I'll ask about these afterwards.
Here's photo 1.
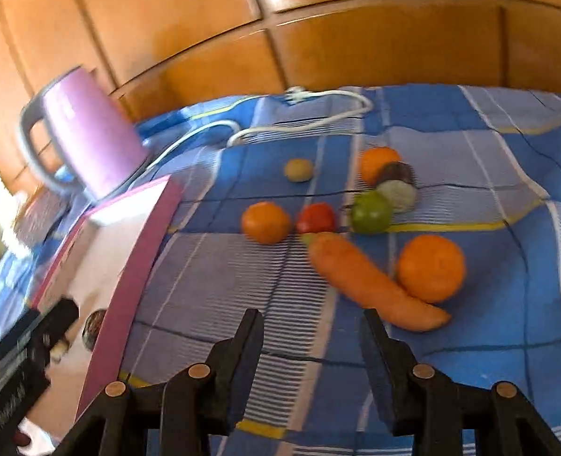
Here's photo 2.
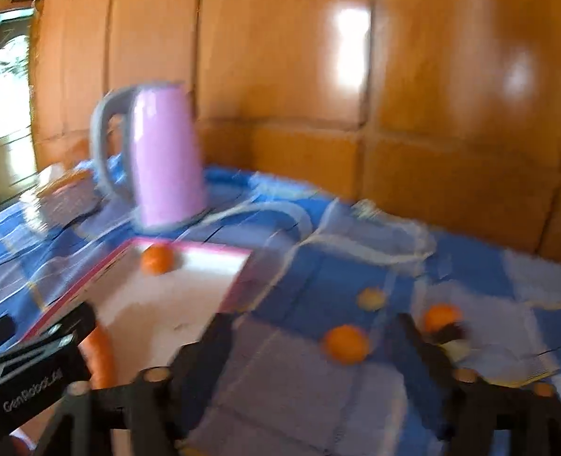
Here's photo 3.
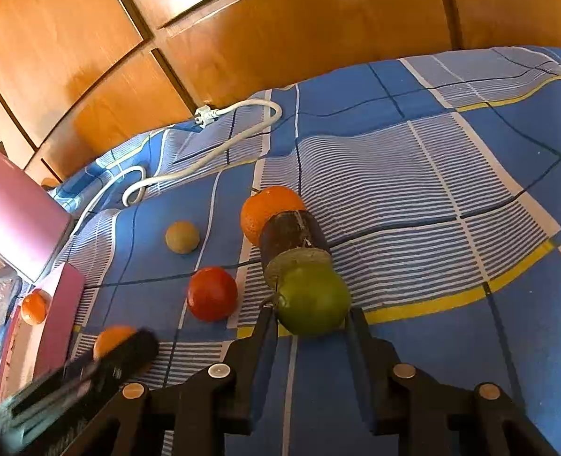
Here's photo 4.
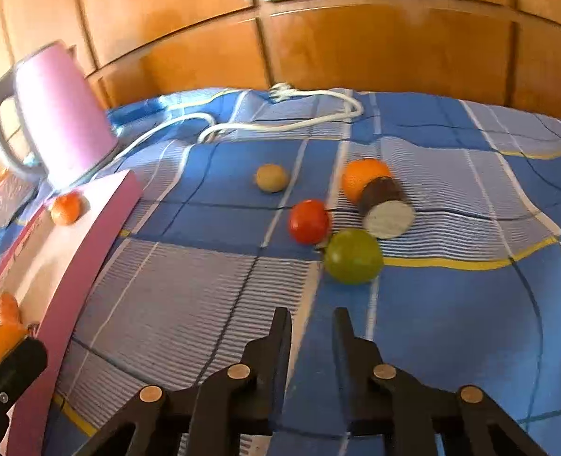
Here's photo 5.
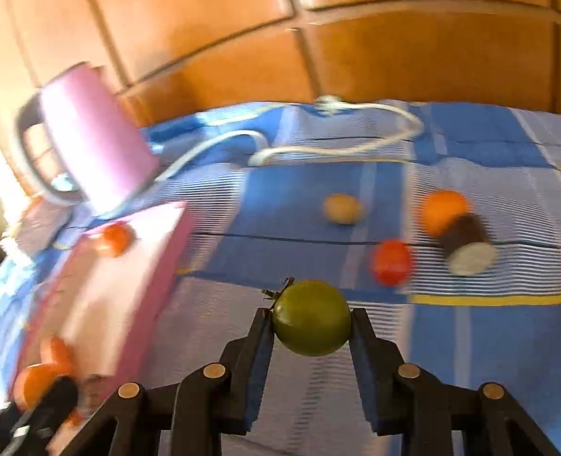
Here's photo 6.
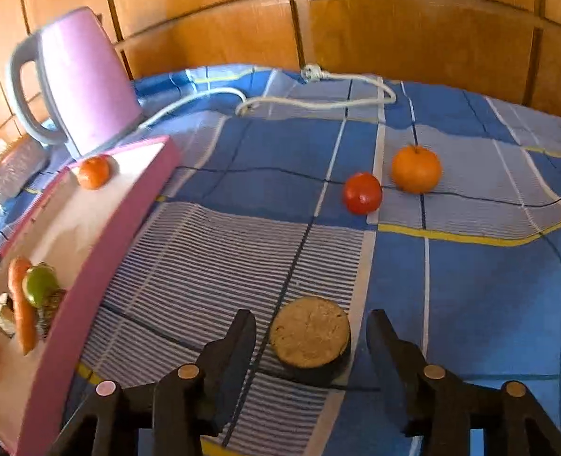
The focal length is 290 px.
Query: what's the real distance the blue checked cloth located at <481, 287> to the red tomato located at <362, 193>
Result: 3.9 inches
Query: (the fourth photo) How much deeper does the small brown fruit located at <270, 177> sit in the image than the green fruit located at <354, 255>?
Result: 3.6 inches
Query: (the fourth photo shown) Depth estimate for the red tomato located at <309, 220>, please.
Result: 7.3 inches
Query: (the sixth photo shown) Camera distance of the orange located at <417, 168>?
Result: 7.5 inches
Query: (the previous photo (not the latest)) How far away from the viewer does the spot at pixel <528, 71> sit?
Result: 10.0 inches
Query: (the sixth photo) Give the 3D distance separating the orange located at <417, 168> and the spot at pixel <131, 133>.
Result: 15.3 inches
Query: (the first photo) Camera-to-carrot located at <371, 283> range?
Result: 6.2 inches
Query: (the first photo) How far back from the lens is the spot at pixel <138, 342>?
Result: 7.9 inches
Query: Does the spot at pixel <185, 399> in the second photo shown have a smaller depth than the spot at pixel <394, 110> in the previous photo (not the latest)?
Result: Yep
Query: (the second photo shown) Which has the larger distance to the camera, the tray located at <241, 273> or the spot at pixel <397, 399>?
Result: The tray located at <241, 273>
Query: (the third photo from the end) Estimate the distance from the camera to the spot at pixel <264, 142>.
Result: 11.9 inches
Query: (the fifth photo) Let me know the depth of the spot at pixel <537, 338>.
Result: 4.2 inches
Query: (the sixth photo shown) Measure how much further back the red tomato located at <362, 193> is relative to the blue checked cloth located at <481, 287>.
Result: 2.0 inches
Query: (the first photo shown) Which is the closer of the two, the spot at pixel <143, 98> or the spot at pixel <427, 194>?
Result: The spot at pixel <427, 194>
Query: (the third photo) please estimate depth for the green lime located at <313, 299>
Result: 4.3 inches
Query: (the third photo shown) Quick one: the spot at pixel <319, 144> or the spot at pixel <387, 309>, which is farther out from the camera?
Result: The spot at pixel <319, 144>
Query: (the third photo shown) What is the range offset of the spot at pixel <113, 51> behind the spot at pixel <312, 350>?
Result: 7.8 inches
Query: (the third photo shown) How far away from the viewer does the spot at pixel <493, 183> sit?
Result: 5.3 inches
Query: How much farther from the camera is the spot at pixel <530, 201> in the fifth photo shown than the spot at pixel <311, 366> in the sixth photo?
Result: 3.2 inches
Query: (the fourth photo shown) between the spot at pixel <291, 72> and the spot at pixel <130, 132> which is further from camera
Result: The spot at pixel <130, 132>
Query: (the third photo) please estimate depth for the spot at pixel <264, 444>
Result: 3.9 inches
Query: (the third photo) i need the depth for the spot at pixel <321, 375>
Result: 4.4 inches
